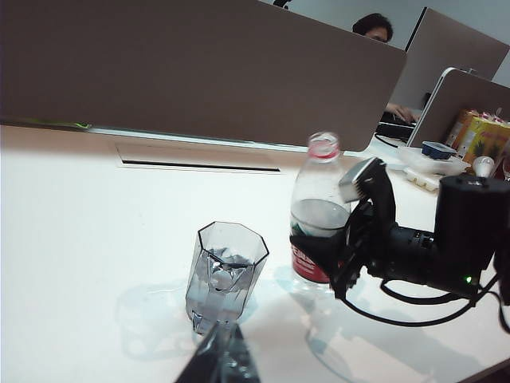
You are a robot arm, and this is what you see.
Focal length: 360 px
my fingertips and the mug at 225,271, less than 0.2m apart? nope
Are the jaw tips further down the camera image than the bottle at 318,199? yep
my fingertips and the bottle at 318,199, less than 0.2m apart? nope
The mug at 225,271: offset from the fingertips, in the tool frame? left by 0.029m, then down by 0.166m, then forward by 0.214m
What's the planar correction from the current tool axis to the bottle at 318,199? right by 0.072m, then down by 0.130m
